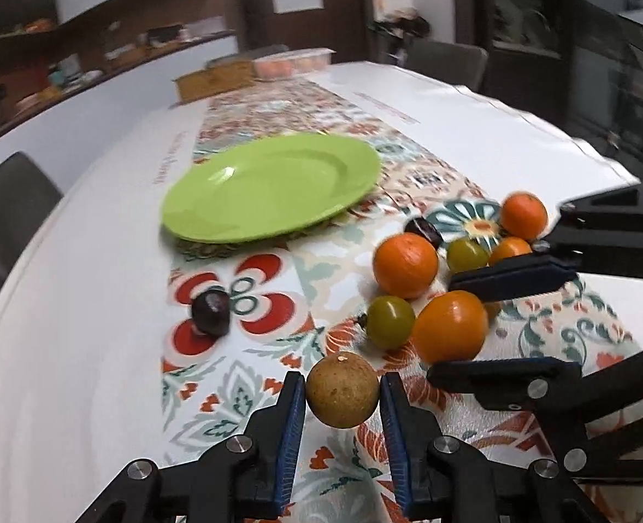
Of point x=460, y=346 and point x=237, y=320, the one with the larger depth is point x=237, y=320.
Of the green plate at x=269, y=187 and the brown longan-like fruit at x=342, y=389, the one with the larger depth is the green plate.
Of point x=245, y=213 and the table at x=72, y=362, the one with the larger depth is point x=245, y=213.
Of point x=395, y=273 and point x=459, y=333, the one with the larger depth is point x=395, y=273.
